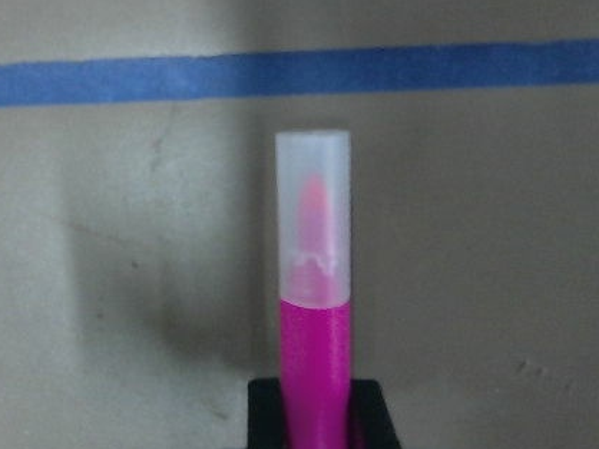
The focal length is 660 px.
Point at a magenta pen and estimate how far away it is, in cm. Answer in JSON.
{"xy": [313, 158], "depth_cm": 14.3}
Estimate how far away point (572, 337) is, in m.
0.164
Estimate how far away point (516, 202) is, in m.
0.159
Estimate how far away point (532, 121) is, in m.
0.156
